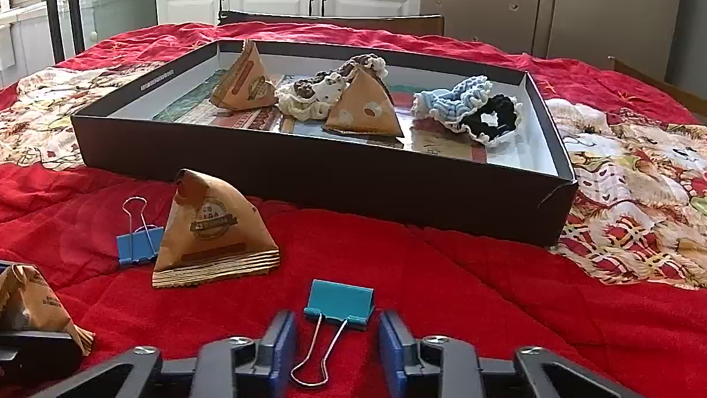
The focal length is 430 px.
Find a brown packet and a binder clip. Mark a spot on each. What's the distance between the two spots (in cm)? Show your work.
Brown packet: at (217, 235), depth ≈ 18.8 cm
Binder clip: at (349, 306), depth ≈ 17.3 cm
Gap across the image ≈ 6.5 cm
Depth gap = 18.8 - 17.3 = 1.5 cm
Straight-line distance = √(gap across the image² + depth gap²) = √(6.5² + 1.5²) = 6.7 cm
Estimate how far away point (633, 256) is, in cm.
20.1
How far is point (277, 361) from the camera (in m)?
0.098
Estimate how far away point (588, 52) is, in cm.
119.5
